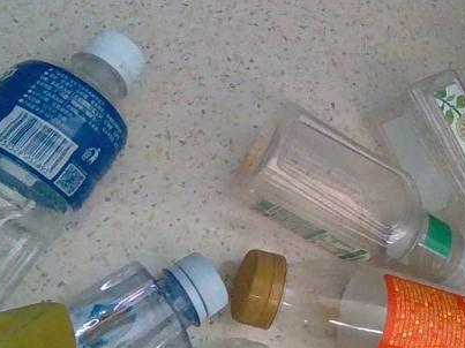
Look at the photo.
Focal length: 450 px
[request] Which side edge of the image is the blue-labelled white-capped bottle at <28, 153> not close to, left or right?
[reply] Right
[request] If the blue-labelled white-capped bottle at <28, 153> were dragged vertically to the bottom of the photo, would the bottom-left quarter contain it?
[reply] Yes
